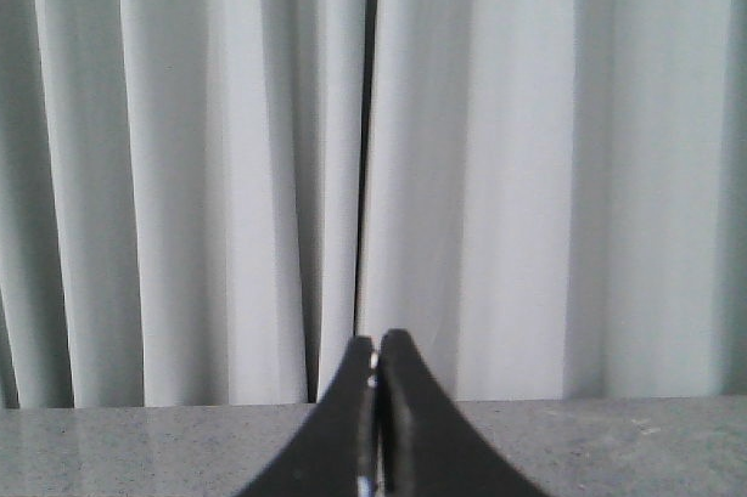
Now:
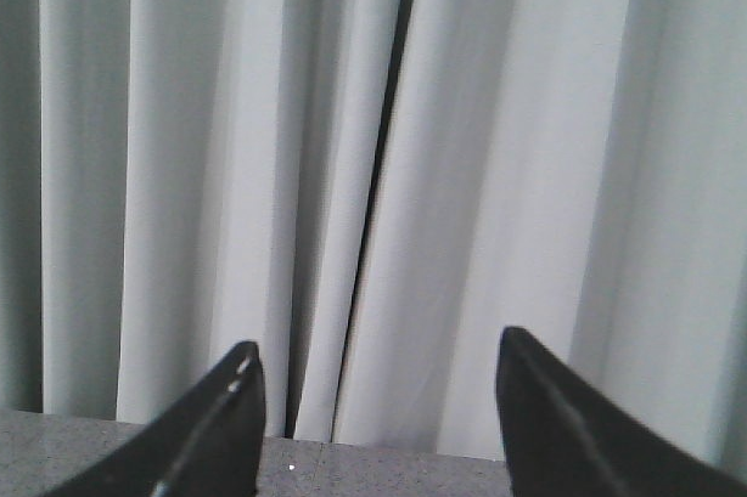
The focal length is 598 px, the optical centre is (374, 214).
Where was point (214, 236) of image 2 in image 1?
[220, 219]
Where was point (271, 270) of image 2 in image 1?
[277, 240]
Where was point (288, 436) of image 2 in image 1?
[312, 403]
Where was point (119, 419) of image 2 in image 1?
[149, 406]
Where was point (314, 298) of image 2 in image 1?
[321, 264]
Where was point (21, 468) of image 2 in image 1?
[59, 451]
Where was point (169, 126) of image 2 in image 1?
[167, 118]
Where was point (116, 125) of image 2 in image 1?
[117, 125]
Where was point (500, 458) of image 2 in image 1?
[518, 400]
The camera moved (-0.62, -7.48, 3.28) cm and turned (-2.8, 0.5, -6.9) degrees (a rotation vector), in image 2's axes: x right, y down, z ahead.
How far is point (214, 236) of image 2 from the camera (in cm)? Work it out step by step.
Match in image 1: (220, 219)
Lens distortion: small
With the camera's turn undone = (220, 219) rotated by (2.8, -0.5, 6.9) degrees = (216, 171)
Disparity in y = 171 - 236 = -65 px
Pixels from centre = 171 - 214 = -43 px
Depth = (focal length * move down - pixels from centre * move ahead) / disparity = (598 * (-7.48) - (-43) * 3.28) / (-65) = (-4473.04 - (-141.04)) / (-65) = -4332 / (-65) = 66.6 cm
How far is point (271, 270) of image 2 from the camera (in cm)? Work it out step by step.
Match in image 1: (277, 240)
Lens distortion: small
With the camera's turn undone = (277, 240) rotated by (2.8, -0.5, 6.9) degrees = (271, 199)
Disparity in y = 199 - 270 = -71 px
Pixels from centre = 199 - 214 = -15 px
Depth = (focal length * move down - pixels from centre * move ahead) / disparity = (598 * (-7.48) - (-15) * 3.28) / (-71) = (-4473.04 - (-49.2)) / (-71) = -4423.84 / (-71) = 62.3 cm
